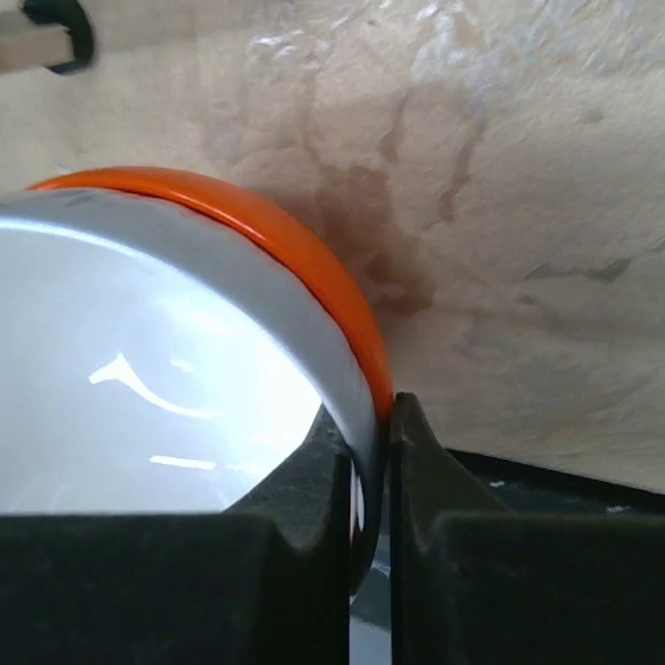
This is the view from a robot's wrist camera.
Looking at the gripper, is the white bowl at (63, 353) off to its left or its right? Left
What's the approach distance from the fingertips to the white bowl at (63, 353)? 1.3 centimetres
